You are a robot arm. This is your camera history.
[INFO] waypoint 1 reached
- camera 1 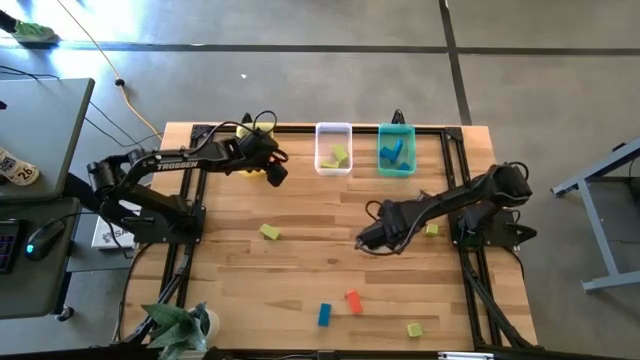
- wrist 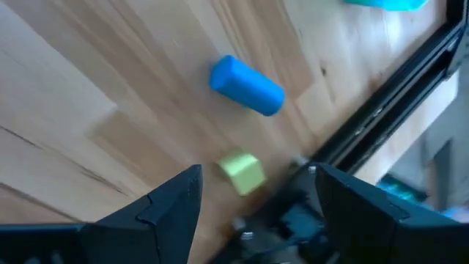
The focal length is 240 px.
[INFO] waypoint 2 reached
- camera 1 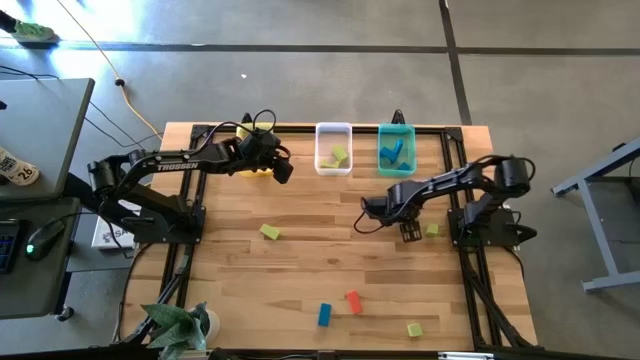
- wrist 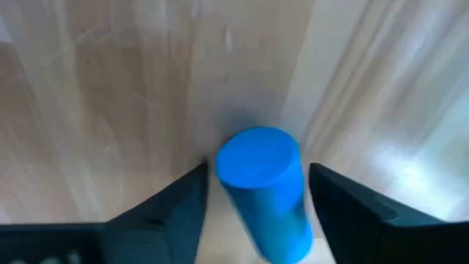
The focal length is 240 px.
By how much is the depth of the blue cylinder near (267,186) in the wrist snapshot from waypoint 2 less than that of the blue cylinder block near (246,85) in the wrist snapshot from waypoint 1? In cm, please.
11.3 centimetres

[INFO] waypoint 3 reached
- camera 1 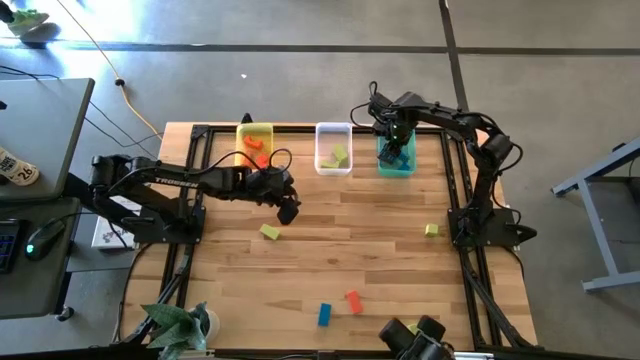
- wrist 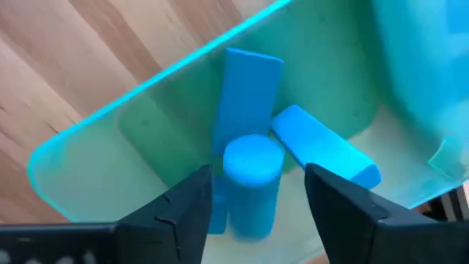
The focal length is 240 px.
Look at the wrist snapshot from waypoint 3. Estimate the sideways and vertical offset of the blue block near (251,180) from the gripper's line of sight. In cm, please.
Left 0.4 centimetres / down 0.5 centimetres

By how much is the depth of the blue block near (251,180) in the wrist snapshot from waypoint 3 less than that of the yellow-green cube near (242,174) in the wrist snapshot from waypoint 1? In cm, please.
11.1 centimetres

